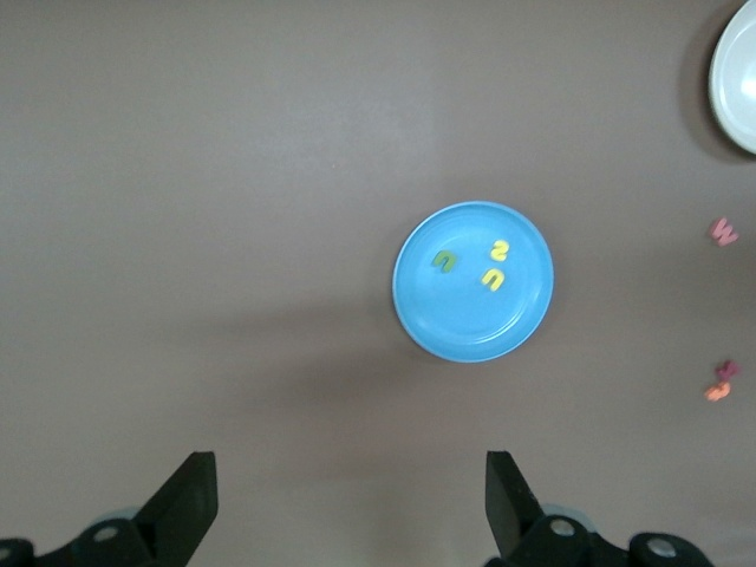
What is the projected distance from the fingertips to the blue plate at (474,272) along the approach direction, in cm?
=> 41.4 centimetres
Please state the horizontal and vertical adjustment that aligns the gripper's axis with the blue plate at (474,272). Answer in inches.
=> Right by 4.9 inches, up by 1.8 inches
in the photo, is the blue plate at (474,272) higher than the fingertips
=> Yes
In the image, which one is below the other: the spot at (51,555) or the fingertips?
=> The spot at (51,555)
